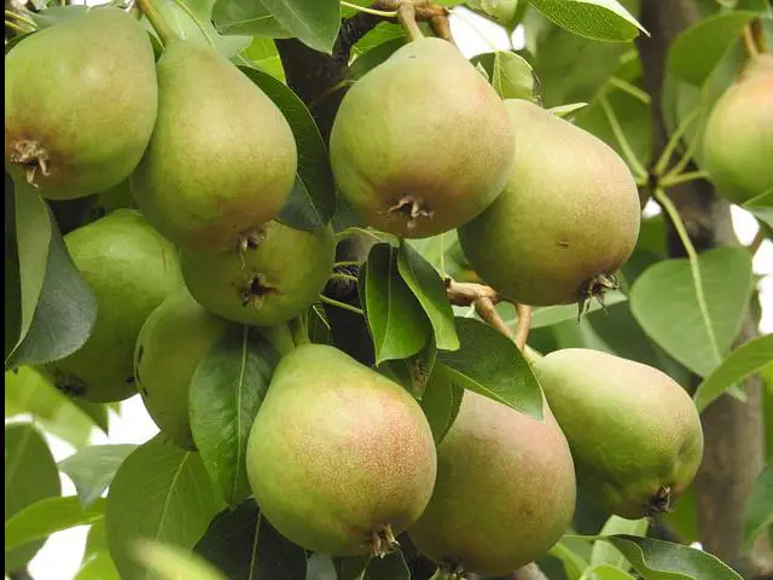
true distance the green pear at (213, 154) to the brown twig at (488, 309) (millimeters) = 250
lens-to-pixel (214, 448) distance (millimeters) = 872
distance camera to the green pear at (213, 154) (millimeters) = 808
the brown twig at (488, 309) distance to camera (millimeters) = 1026
